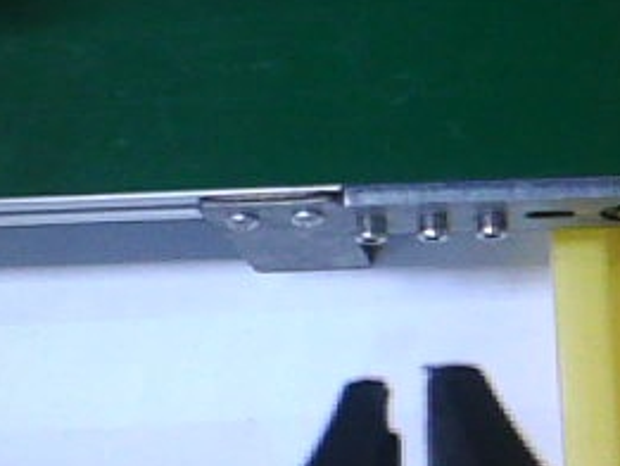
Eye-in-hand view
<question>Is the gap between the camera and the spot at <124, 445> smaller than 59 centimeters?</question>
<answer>Yes</answer>
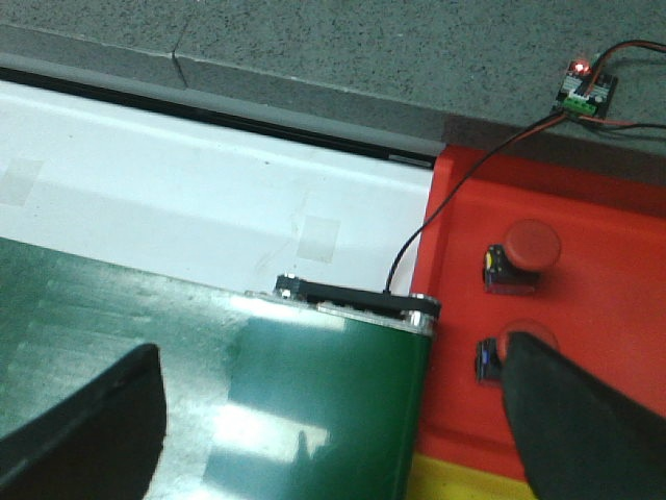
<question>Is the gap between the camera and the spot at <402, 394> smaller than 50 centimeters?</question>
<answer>Yes</answer>
